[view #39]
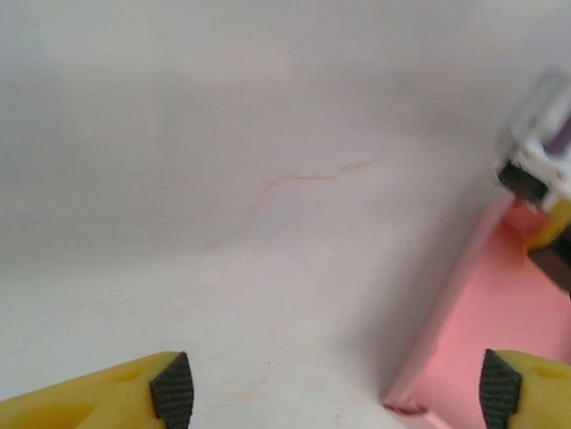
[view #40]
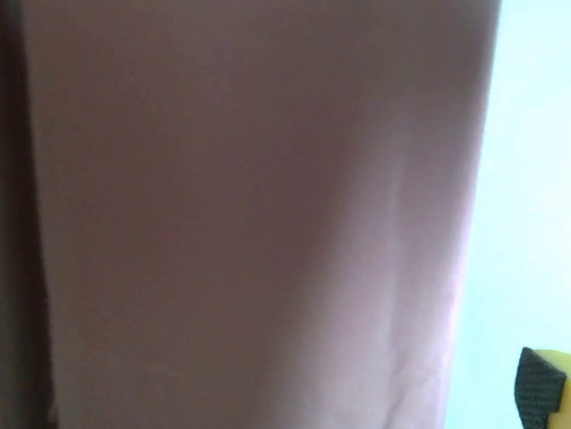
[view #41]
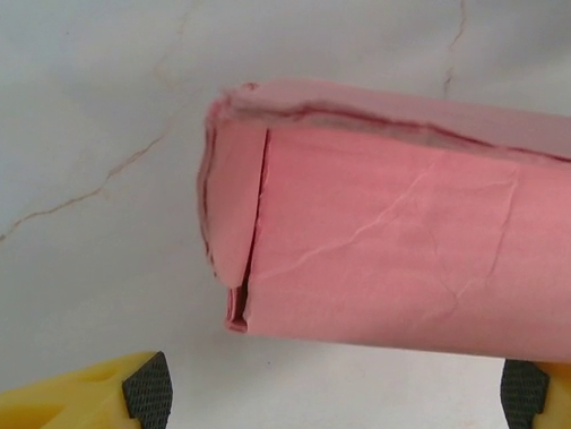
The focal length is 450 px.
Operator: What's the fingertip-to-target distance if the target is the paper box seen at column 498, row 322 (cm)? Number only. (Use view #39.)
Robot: 20.9
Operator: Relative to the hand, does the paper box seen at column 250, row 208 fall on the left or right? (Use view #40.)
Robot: left
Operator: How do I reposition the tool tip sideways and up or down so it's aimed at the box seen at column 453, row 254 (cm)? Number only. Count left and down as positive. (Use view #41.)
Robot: [-1.7, -3.7]
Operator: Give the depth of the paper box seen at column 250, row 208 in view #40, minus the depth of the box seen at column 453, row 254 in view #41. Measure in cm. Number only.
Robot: 7.1
